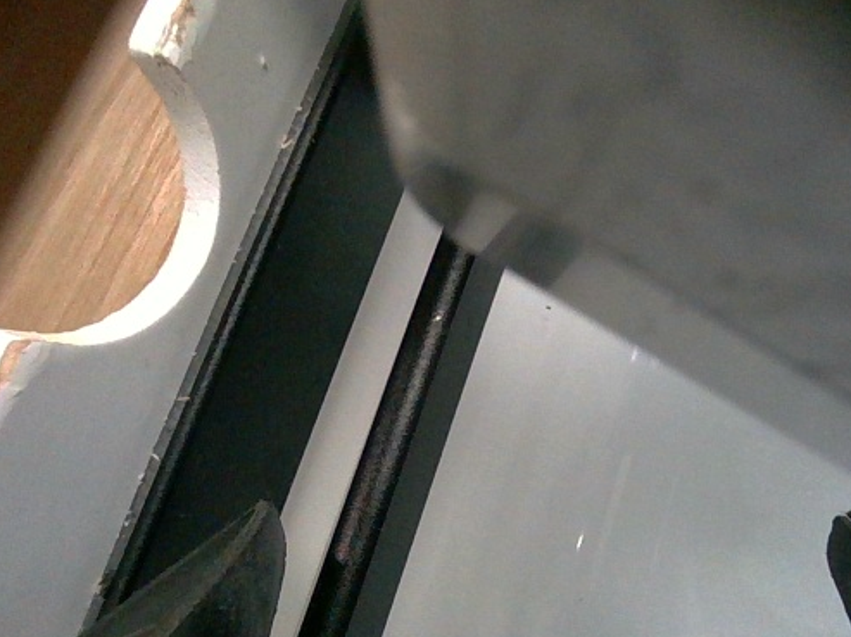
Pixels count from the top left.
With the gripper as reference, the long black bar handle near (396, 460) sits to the left.
